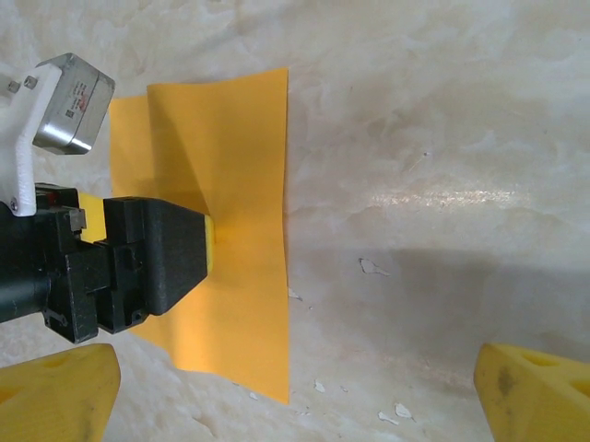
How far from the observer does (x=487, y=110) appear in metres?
0.143

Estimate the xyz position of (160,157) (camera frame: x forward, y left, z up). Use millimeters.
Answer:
(265, 99, 49)

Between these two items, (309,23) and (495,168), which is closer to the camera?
(495,168)

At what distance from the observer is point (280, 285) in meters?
0.213

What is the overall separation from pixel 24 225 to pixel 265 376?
15.5cm

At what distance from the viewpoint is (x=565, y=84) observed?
129mm

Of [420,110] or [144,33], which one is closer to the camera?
[420,110]

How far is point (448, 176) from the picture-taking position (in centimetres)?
15.4

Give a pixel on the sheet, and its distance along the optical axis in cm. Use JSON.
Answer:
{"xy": [244, 166], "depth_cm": 21.9}

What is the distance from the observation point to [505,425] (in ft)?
0.270

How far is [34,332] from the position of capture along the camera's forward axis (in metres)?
0.446

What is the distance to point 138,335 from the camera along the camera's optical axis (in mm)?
306

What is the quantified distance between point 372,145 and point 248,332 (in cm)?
13.9

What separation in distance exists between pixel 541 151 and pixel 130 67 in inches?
10.93

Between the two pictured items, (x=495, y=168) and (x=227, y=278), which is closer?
(x=495, y=168)

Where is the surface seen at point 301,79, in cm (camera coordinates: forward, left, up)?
(19.1, -0.4, 7.7)

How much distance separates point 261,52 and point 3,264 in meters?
0.163

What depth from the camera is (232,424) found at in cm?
25.0
